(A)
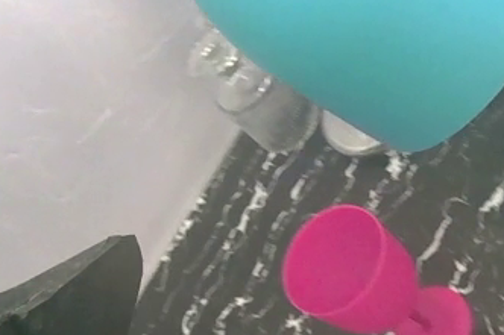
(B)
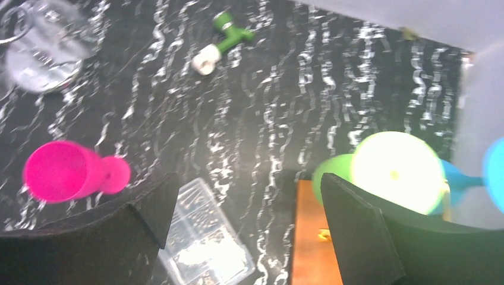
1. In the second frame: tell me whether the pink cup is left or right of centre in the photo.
left
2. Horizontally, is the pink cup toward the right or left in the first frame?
right
